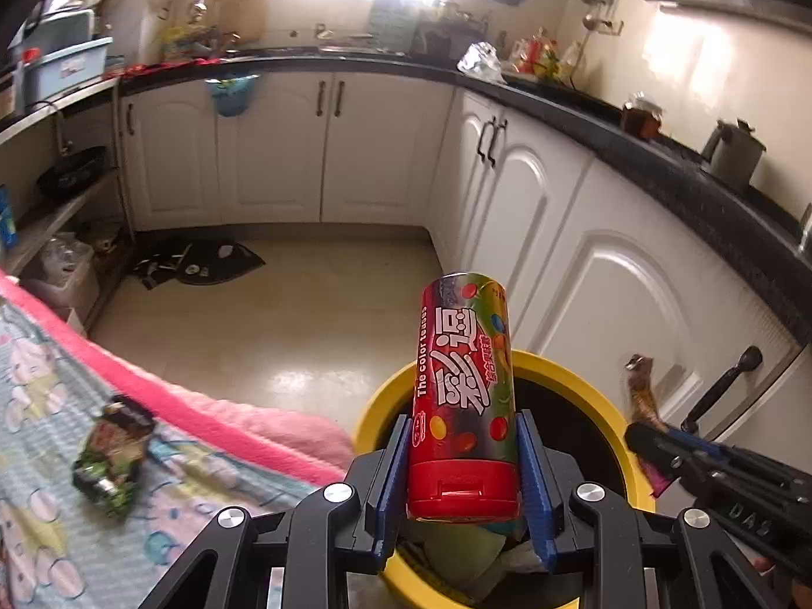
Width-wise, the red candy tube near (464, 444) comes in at 0.032 m.
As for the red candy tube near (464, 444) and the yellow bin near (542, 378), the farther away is the yellow bin.
